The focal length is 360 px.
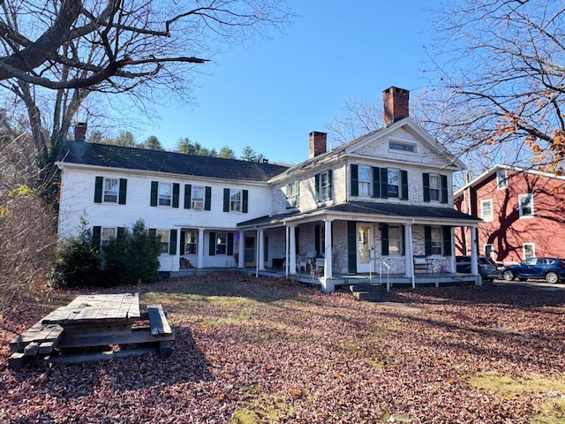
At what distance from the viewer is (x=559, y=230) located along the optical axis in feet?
73.8

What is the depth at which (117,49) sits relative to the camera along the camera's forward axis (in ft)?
17.3

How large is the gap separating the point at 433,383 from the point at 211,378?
9.65 ft

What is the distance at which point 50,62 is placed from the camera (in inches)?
235

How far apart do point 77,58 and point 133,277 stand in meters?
12.1

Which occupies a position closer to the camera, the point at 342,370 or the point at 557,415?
the point at 557,415

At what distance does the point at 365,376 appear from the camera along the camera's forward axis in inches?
197

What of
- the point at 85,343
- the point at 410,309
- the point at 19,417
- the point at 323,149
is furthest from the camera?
the point at 323,149

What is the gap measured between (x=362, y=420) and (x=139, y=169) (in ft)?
59.3

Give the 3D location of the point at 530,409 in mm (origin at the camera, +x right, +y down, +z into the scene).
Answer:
(2808, 2237, 4121)

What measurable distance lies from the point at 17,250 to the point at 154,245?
11.7 meters

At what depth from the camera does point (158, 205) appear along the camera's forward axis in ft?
64.9

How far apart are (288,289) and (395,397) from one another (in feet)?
34.1

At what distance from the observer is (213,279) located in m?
18.1

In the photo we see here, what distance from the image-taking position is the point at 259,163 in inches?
1029

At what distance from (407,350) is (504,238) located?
77.6 feet

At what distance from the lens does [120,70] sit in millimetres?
5844

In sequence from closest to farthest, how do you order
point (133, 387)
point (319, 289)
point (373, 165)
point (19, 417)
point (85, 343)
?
point (19, 417)
point (133, 387)
point (85, 343)
point (319, 289)
point (373, 165)

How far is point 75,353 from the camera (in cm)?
579

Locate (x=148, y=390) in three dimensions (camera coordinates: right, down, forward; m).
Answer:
(-1.62, 2.16, 4.40)

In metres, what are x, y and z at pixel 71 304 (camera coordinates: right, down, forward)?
(-3.89, 1.71, 6.72)

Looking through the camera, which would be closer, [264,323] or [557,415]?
[557,415]

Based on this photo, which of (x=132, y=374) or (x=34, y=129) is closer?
(x=132, y=374)
